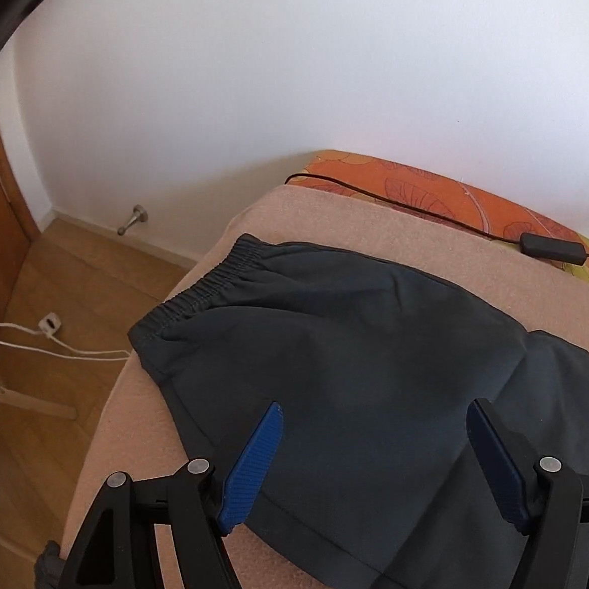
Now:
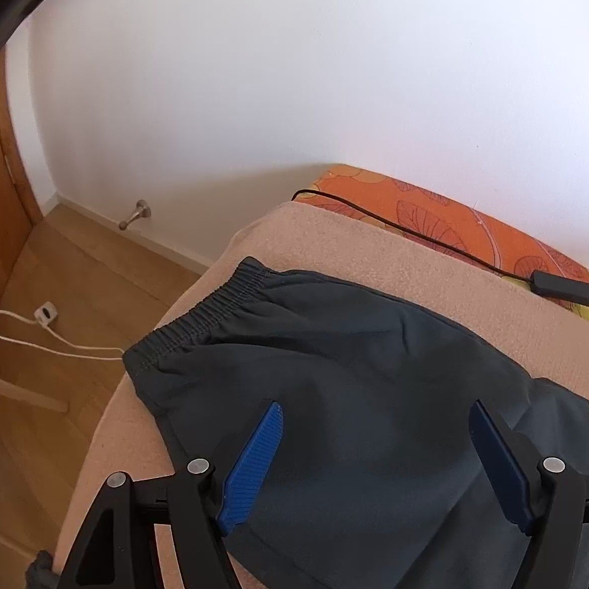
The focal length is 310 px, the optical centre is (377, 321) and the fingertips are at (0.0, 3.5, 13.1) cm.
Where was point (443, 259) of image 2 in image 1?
[433, 227]
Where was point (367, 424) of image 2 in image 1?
[364, 374]
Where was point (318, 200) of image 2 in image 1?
[309, 182]
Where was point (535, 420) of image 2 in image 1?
[533, 366]
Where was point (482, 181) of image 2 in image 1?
[466, 154]
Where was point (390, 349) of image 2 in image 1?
[384, 307]
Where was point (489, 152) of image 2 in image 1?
[470, 125]
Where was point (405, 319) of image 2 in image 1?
[397, 279]
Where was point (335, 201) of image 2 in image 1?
[326, 182]
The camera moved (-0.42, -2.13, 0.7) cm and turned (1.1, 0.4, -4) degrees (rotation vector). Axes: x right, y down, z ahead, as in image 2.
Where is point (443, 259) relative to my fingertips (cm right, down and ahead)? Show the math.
In image 1: (433, 227)
Lens distortion: too large to triangulate
Depth by eye ≈ 24.5 cm
Right of the camera ≈ 5.5 cm
Down from the camera ≈ -5.1 cm
Offset = (right, down, depth) − fingertips = (5.5, -5.1, 24.5) − (0.0, 3.5, 13.1) = (5.5, -8.6, 11.4) cm
Would closing now pinch that exact spot? no
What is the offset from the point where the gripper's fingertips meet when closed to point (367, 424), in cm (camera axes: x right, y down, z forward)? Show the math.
In image 1: (364, 374)
Lens distortion: too large to triangulate
Depth by eye ≈ 14.3 cm
Right of the camera ≈ -0.5 cm
Down from the camera ≈ 4.9 cm
Offset = (right, down, depth) − fingertips = (-0.5, 4.9, 14.3) − (0.0, 3.5, 13.1) = (-0.5, 1.4, 1.2) cm
Would closing now pinch that exact spot? maybe
